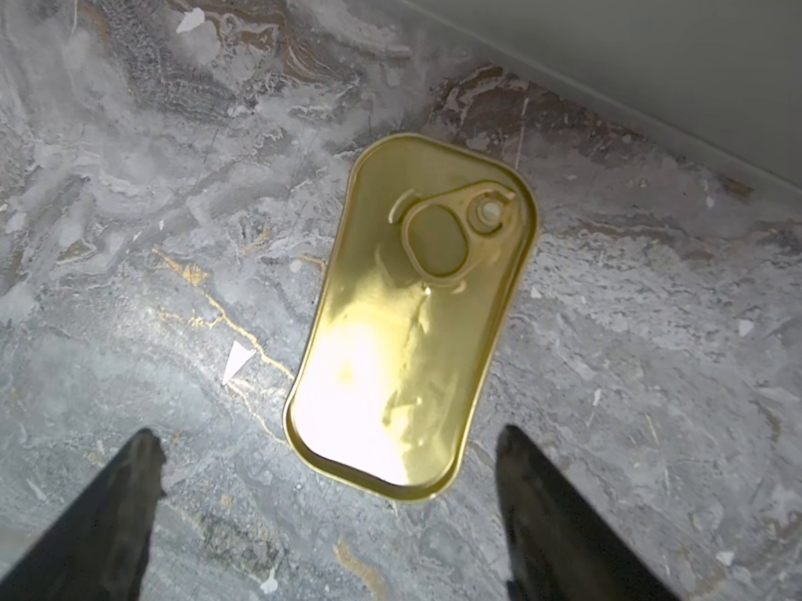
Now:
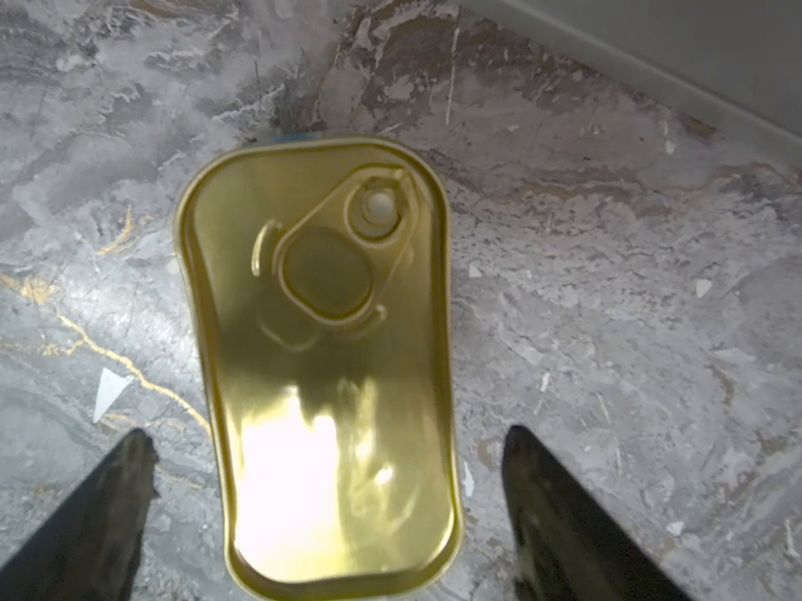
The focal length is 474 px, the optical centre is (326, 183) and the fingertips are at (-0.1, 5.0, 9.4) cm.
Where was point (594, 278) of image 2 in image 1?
[642, 309]
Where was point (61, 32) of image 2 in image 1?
[233, 89]
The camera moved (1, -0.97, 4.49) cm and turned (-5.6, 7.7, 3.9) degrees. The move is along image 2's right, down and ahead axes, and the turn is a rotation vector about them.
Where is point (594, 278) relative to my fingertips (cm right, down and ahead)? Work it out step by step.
In image 1: (642, 309)
Lens distortion: small
Corrected for the turn = (642, 309) rotated by (5.6, -7.7, -3.9) degrees = (558, 235)
Parallax in y = 235 − 278 = -43 px
Pixels from centre = 235 − 183 = 52 px
Depth = (focal length × move down − pixels from centre × move ahead) ÷ parallax = (474 × (-0.97) − 52 × 4.49) ÷ (-43) = (-459.78 − 233.48) ÷ (-43) = -693.26 ÷ (-43) = 16.1 cm
Right of the camera ≈ 9.1 cm
Down from the camera ≈ 3.0 cm
From the fingertips = (right, down, depth) − fingertips = (9.1, 3.0, 16.1) − (-0.1, 5.0, 9.4) = (9.2, -2.0, 6.7) cm
Would closing now pinch that exact spot? no
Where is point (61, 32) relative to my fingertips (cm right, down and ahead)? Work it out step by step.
In image 1: (233, 89)
Lens distortion: small
Corrected for the turn = (233, 89) rotated by (5.6, -7.7, -3.9) degrees = (153, 44)
Parallax in x = 153 − 61 = 92 px
Pixels from centre = 153 − 326 = -173 px
Depth = (focal length × move right − pixels from centre × move ahead) ÷ parallax = (474 × 1 − (-173) × 4.49) ÷ 92 = (474 − (-776.77)) ÷ 92 = 1250.77 ÷ 92 = 13.6 cm
Right of the camera ≈ -7.6 cm
Down from the camera ≈ -4.1 cm
From the fingertips = (right, down, depth) − fingertips = (-7.6, -4.1, 13.6) − (-0.1, 5.0, 9.4) = (-7.5, -9.1, 4.2) cm
Would closing now pinch that exact spot? no
